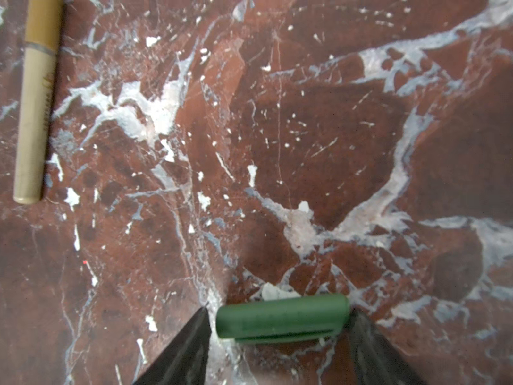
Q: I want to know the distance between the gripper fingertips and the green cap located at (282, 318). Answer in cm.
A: about 0.6 cm
